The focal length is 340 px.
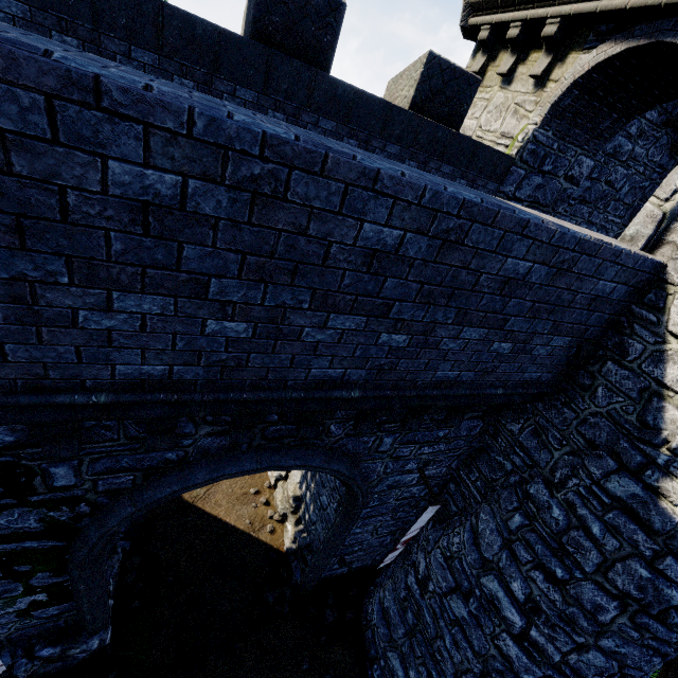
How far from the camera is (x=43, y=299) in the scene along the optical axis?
2.50 metres

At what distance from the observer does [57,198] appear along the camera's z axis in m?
2.17

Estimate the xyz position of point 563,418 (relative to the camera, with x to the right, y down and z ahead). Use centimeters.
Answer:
(408, 146, 617)

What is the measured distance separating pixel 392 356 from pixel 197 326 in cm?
227

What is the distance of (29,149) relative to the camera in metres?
1.99

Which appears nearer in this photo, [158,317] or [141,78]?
[141,78]

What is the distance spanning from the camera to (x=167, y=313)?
289cm

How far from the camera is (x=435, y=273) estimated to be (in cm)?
360

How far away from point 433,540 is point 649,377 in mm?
5730

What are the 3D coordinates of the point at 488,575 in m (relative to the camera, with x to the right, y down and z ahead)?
(2.90, 4.58, 6.56)

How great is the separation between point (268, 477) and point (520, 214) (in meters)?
12.1

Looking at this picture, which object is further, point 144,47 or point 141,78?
point 144,47

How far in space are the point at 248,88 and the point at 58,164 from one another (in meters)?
3.98

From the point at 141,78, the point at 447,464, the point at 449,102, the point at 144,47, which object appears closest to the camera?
the point at 141,78

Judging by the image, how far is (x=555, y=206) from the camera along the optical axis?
8.31 metres

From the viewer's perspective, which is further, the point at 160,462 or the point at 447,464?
the point at 447,464

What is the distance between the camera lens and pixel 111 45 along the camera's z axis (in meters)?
4.31

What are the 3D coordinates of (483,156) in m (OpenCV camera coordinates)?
(2.95, -3.73, 6.92)

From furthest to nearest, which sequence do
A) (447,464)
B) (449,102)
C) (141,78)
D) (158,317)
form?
(447,464), (449,102), (158,317), (141,78)

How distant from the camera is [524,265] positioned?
3.97 m

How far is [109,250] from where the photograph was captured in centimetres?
245

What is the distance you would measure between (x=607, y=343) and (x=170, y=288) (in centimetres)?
650

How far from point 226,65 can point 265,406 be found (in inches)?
188
